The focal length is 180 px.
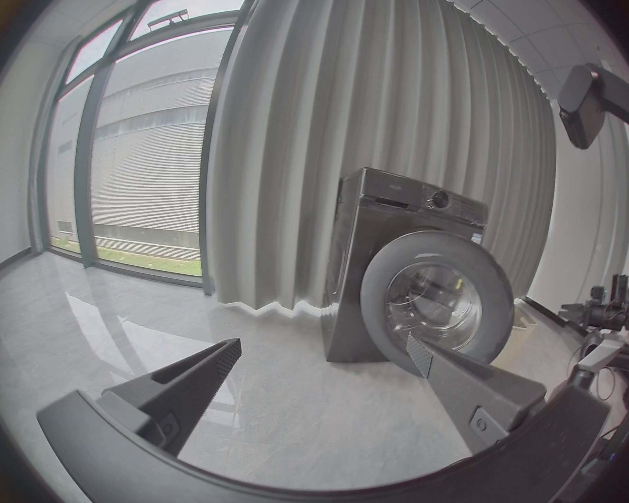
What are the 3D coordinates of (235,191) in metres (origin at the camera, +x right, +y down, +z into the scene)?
(-0.412, -0.312, 0.865)

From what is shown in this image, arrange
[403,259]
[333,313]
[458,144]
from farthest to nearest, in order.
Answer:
[458,144] > [333,313] > [403,259]

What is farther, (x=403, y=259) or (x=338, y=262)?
(x=338, y=262)

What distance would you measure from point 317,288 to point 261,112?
101.3cm

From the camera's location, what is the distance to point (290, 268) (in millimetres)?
1014

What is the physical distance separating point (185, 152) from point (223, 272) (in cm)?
83.8

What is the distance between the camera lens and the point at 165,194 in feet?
3.379

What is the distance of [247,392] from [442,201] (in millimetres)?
1016

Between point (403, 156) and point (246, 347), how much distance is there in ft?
4.402

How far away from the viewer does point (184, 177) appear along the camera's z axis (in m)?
0.993

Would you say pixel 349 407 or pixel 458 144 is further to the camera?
pixel 458 144

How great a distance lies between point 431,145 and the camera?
0.874m

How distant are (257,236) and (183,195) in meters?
0.691

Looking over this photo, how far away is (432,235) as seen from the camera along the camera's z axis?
46.7cm

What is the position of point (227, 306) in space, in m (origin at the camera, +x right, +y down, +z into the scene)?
(-0.558, 0.354, 1.065)

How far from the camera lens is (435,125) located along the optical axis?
0.821 m

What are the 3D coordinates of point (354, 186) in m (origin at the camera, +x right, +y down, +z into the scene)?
(0.140, -0.229, 0.597)

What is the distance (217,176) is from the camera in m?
0.800

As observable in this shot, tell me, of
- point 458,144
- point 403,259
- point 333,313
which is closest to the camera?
point 403,259

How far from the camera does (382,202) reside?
0.535m

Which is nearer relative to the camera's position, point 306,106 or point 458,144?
point 306,106

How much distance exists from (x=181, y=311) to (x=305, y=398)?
2.864 feet

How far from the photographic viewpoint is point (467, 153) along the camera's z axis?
0.835 metres
